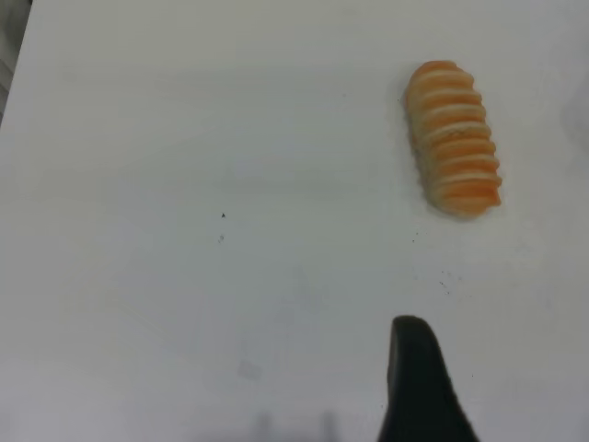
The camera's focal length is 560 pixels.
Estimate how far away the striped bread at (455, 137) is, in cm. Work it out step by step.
Real size ≈ 6.7 cm
Edges: (412, 149), (489, 129)
Apparent size = sqrt((489 - 412)^2 + (149 - 129)^2) = 80 px
Depth = focal length * real size / apparent size = 560 * 6.7 / 80 = 46.9 cm
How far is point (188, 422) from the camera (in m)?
0.425
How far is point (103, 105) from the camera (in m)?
0.520
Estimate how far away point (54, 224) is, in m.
0.479
